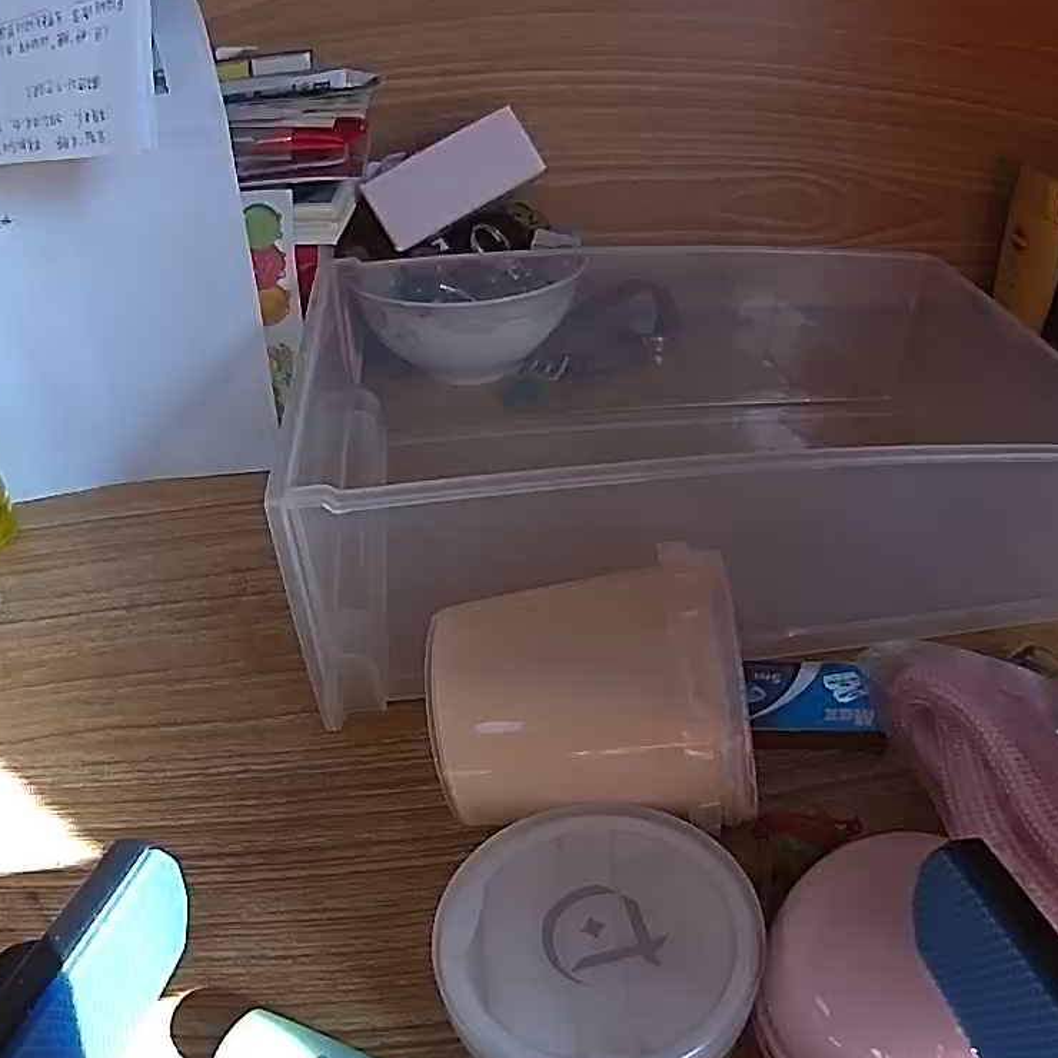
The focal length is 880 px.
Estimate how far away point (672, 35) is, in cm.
36.4
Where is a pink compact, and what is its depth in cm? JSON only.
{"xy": [865, 991], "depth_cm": 14.5}
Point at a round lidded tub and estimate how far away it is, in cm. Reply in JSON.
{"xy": [601, 962], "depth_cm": 15.7}
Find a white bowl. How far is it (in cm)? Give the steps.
Location: (472, 312)
Edges: (367, 326), (567, 312)
Size in pixels = √((567 - 367)² + (326 - 312)²) = 200 px
Actual size ≈ 8.0 cm
Distance = focal length · actual size / size in pixels = 880 · 8.0 / 200 = 35.2 cm
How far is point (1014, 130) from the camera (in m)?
0.406
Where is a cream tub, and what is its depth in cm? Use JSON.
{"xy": [586, 698], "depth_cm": 18.2}
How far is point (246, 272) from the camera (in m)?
0.288
